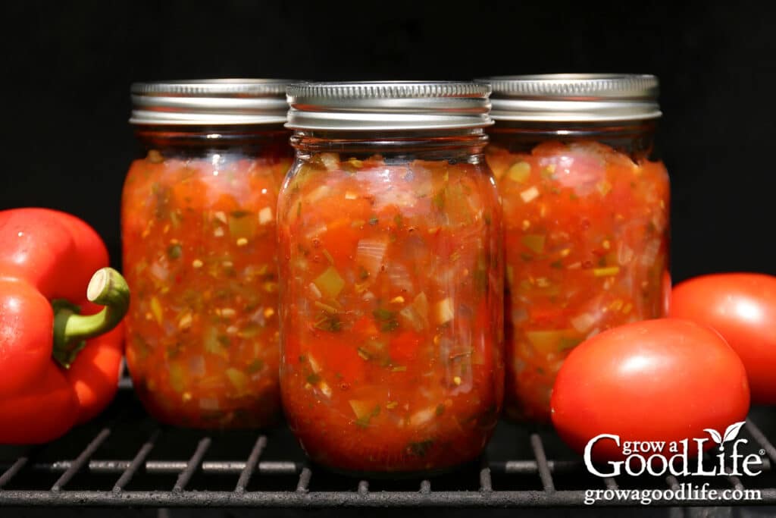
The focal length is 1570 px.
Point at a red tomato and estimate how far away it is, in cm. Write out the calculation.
Location: (648, 385)
Edges: (550, 402), (744, 369)
Size in the image = √((744 - 550)² + (402 - 369)²) = 197 px
True size ≈ 6.8 cm
Depth = focal length × true size / size in the image = 1570 × 6.8 / 197 = 54.2 cm
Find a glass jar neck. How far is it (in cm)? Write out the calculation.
Location: (392, 142)
Edges: (291, 142), (486, 142)
Size in the image = 486 - 291 = 195 px
True size ≈ 6.7 cm
Depth = focal length × true size / size in the image = 1570 × 6.7 / 195 = 53.9 cm
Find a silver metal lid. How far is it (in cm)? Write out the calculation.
Location: (388, 105)
Edges: (290, 105), (489, 104)
Size in the image = √((489 - 290)² + (105 - 104)²) = 199 px
True size ≈ 6.7 cm
Depth = focal length × true size / size in the image = 1570 × 6.7 / 199 = 52.9 cm
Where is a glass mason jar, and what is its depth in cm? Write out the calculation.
Location: (389, 278)
Edges: (386, 86), (392, 471)
Size in the image = √((392 - 386)² + (471 - 86)²) = 385 px
True size ≈ 13.3 cm
Depth = focal length × true size / size in the image = 1570 × 13.3 / 385 = 54.2 cm
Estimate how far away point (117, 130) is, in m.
0.69
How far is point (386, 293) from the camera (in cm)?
53.6
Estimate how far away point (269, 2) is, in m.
0.67
